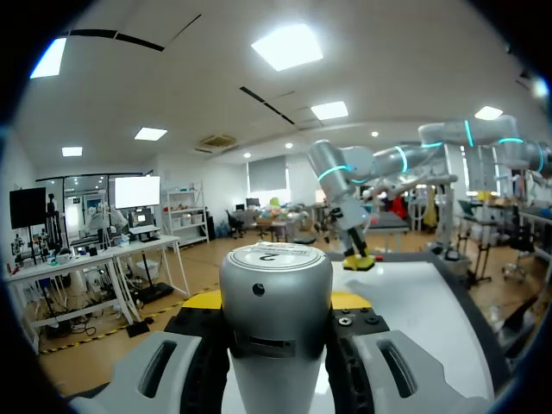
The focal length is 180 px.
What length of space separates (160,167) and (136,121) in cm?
208.4

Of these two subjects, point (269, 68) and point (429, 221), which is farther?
point (429, 221)

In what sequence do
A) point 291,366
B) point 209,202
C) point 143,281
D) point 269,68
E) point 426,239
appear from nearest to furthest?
1. point 291,366
2. point 269,68
3. point 143,281
4. point 426,239
5. point 209,202

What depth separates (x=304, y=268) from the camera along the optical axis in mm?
71

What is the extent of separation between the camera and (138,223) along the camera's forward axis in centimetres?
168.7

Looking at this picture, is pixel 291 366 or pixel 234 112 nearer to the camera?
pixel 291 366

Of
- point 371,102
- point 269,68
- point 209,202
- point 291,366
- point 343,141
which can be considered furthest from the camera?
point 209,202

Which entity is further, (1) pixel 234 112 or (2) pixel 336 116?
(2) pixel 336 116

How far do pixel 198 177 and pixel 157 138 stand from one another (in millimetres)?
2104

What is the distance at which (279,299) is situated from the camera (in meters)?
0.065

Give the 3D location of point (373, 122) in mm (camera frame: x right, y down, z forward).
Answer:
(1989, -1962, 3207)

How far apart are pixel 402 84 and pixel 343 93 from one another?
3.270 feet

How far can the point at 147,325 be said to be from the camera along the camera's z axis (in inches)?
44.67

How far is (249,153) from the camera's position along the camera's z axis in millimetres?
5235

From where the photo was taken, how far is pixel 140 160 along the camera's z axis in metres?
4.112

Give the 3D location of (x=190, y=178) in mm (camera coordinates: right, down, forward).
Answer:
(-2630, -1029, 4813)

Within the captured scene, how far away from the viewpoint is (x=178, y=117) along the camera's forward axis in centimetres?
252.9

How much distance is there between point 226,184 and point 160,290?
452.4 cm

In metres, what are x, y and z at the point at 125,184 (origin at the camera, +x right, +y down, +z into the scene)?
(-1.751, -0.331, 1.497)

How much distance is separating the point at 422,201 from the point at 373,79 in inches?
146.45

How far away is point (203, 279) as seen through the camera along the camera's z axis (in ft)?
7.892

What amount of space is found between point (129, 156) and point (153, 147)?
0.959 metres

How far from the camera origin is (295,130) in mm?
3974
